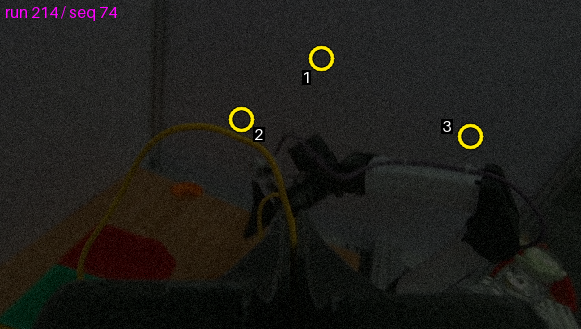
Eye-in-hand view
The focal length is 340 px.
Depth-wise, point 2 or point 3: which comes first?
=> Point 3
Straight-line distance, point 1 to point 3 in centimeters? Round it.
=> 40 cm
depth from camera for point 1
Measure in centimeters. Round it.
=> 81 cm
